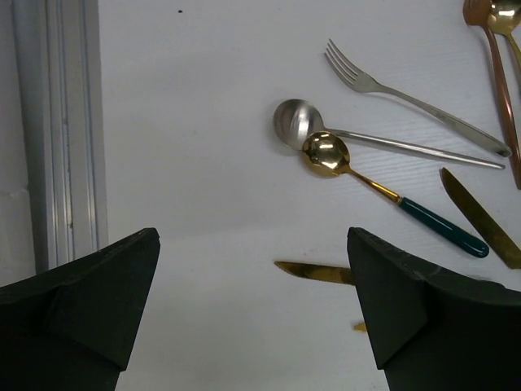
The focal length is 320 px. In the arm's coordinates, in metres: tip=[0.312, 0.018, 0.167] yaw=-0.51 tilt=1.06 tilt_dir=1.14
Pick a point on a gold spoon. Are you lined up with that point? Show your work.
Gold spoon: pixel (326, 156)
Going straight down, the gripper lands at: (279, 243)
Error right in the picture ≈ 0.046 m
Error up in the picture ≈ 0.075 m
Picture right, in the arm's axes = (cos(yaw), sin(yaw)) = (cos(-0.51), sin(-0.51)) = (0.873, -0.488)
Picture up, in the arm's axes = (-sin(yaw), cos(yaw)) = (0.488, 0.873)
Move = error right * picture right + error up * picture up = 0.046 * (0.873, -0.488) + 0.075 * (0.488, 0.873) = (0.077, 0.043) m
New position = tip + move = (0.312, 0.018) + (0.077, 0.043) = (0.389, 0.061) m
Length of the move = sqrt(0.077^2 + 0.043^2) = 0.088 m
Lined up (within 0.02 m)? 0.088 >= 0.02, so no
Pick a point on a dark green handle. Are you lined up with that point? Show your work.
Dark green handle: pixel (476, 248)
Going straight down, the gripper lands at: (279, 243)
Error right in the picture ≈ 0.172 m
Error up in the picture ≈ -0.007 m
Picture right, in the arm's axes = (cos(yaw), sin(yaw)) = (cos(-0.51), sin(-0.51)) = (0.873, -0.488)
Picture up, in the arm's axes = (-sin(yaw), cos(yaw)) = (0.488, 0.873)
Move = error right * picture right + error up * picture up = 0.172 * (0.873, -0.488) + (-0.007) * (0.488, 0.873) = (0.147, -0.090) m
New position = tip + move = (0.312, 0.018) + (0.147, -0.090) = (0.459, -0.072) m
Length of the move = sqrt(0.147^2 + (-0.090)^2) = 0.172 m
Lined up (within 0.02 m)? 0.172 >= 0.02, so no
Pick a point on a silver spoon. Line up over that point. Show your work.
Silver spoon: pixel (297, 120)
Going straight down, the gripper lands at: (279, 243)
Error right in the picture ≈ 0.021 m
Error up in the picture ≈ 0.110 m
Picture right, in the arm's axes = (cos(yaw), sin(yaw)) = (cos(-0.51), sin(-0.51)) = (0.873, -0.488)
Picture up, in the arm's axes = (-sin(yaw), cos(yaw)) = (0.488, 0.873)
Move = error right * picture right + error up * picture up = 0.021 * (0.873, -0.488) + 0.110 * (0.488, 0.873) = (0.072, 0.086) m
New position = tip + move = (0.312, 0.018) + (0.072, 0.086) = (0.384, 0.104) m
Length of the move = sqrt(0.072^2 + 0.086^2) = 0.112 m
Lined up already (within 0.02 m)? 0.112 >= 0.02, so no
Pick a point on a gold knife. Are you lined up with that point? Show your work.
Gold knife: pixel (476, 215)
Going straight down, the gripper lands at: (279, 243)
Error right in the picture ≈ 0.177 m
Error up in the picture ≈ 0.022 m
Picture right, in the arm's axes = (cos(yaw), sin(yaw)) = (cos(-0.51), sin(-0.51)) = (0.873, -0.488)
Picture up, in the arm's axes = (-sin(yaw), cos(yaw)) = (0.488, 0.873)
Move = error right * picture right + error up * picture up = 0.177 * (0.873, -0.488) + 0.022 * (0.488, 0.873) = (0.165, -0.067) m
New position = tip + move = (0.312, 0.018) + (0.165, -0.067) = (0.477, -0.049) m
Length of the move = sqrt(0.165^2 + (-0.067)^2) = 0.178 m
Lined up (within 0.02 m)? 0.178 >= 0.02, so no
